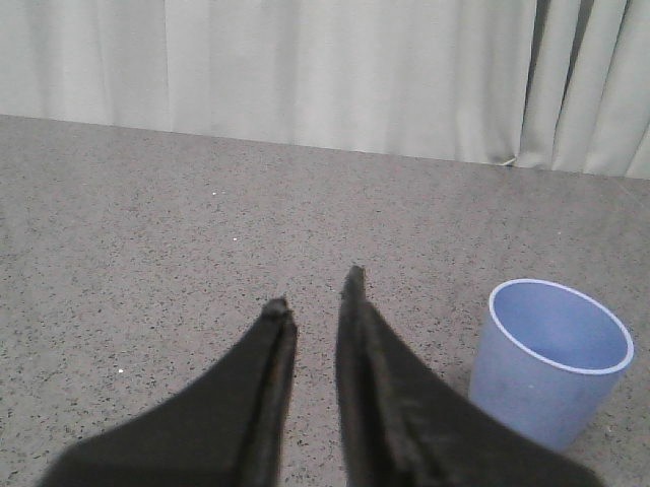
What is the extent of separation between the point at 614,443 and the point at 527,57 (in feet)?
1.657

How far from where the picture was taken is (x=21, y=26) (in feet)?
2.263

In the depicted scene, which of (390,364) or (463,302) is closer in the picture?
(390,364)

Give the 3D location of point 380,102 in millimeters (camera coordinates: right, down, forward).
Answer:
(80, -174, 733)

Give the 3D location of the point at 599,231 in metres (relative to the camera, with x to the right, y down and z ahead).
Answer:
(0.336, 0.013, 0.616)

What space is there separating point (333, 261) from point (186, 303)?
0.151m

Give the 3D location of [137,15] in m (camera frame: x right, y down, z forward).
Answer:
(-0.252, -0.275, 0.673)

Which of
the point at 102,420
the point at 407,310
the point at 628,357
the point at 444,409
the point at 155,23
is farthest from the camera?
the point at 155,23

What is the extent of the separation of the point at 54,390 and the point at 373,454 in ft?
1.092

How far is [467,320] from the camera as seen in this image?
1.465 ft

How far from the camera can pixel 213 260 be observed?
0.485 meters

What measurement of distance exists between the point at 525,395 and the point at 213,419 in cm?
25.3

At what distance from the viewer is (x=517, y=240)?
577 mm

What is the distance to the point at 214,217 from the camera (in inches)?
21.83

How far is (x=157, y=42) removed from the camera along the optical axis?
0.689m

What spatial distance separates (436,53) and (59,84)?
21.32 inches

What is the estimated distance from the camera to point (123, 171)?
629mm

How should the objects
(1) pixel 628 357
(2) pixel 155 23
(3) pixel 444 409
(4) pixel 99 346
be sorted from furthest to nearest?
(2) pixel 155 23 > (4) pixel 99 346 > (1) pixel 628 357 > (3) pixel 444 409

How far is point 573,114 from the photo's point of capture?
733 millimetres

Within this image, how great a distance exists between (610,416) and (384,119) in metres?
0.496

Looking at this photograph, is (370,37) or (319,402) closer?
(319,402)

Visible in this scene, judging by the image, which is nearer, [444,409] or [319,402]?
[444,409]

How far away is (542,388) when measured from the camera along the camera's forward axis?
267 millimetres
